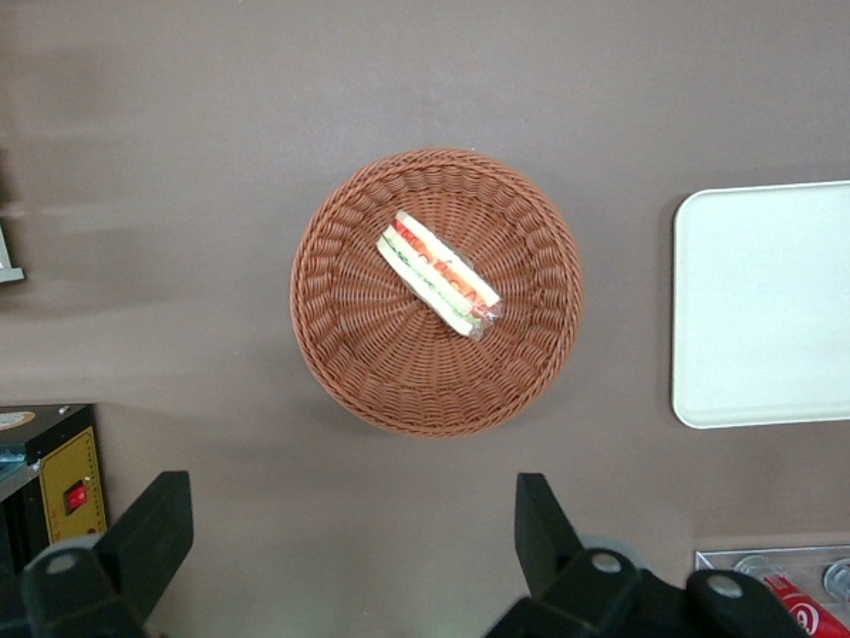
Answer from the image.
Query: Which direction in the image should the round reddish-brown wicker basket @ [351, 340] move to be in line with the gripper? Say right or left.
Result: Right
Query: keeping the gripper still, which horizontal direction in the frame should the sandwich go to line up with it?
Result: Left
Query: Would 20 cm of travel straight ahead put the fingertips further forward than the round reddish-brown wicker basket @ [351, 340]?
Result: No
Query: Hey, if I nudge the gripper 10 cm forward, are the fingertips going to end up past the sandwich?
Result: No
